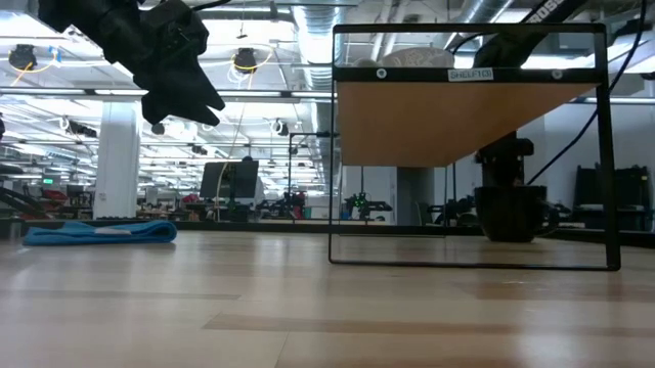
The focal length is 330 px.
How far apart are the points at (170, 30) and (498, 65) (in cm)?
51.3
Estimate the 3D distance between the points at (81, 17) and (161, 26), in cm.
12.6
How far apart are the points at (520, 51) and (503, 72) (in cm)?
4.0
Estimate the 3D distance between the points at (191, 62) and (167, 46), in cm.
3.1
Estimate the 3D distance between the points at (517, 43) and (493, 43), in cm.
3.8
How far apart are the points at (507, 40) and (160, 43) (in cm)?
53.7
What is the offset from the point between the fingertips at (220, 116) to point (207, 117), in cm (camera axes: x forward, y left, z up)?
1.1, 2.0, 0.1
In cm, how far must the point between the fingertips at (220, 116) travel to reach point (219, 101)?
2.4
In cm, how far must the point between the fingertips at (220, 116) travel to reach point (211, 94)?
3.2
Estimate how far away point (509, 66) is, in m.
0.586
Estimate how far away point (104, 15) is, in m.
0.364
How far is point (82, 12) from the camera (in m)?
0.362
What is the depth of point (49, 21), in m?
0.371
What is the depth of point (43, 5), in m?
0.366
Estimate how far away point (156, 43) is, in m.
0.325
